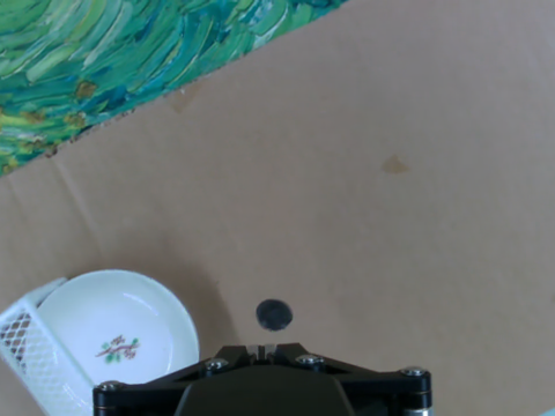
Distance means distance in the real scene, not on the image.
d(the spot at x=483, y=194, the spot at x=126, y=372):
25.4 cm
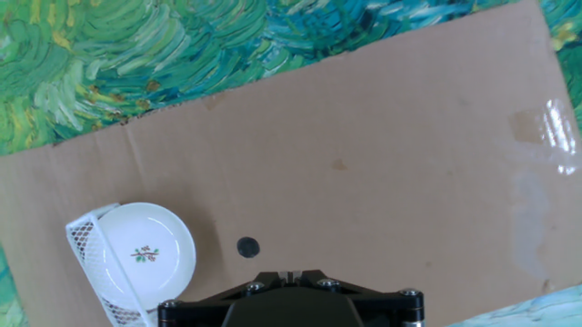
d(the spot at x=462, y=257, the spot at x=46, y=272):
42.2 cm
